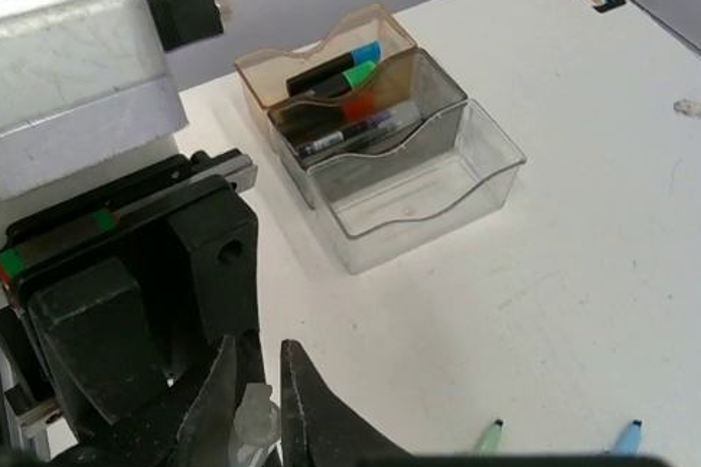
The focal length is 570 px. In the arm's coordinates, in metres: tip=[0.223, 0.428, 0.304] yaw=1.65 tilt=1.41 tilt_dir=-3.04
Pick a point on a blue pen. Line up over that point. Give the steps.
Blue pen: at (629, 440)
Where the gripper would land: (269, 381)
Error right in the picture ≈ 0.209 m
Error up in the picture ≈ 0.043 m (measured parallel to the ground, though from here the point appears below the landing spot)
Picture right, in the arm's axes = (cos(yaw), sin(yaw)) = (cos(1.65), sin(1.65)) = (-0.079, 0.997)
Picture up, in the arm's axes = (-sin(yaw), cos(yaw)) = (-0.997, -0.079)
Move = error right · picture right + error up · picture up = 0.209 · (-0.079, 0.997) + 0.043 · (-0.997, -0.079) = (-0.059, 0.205) m
New position = tip + move = (0.223, 0.428) + (-0.059, 0.205) = (0.164, 0.633) m
Length of the move = √((-0.059)² + 0.205²) = 0.213 m
Lined up before moving (within 0.02 m)? 0.213 ≥ 0.02, so no
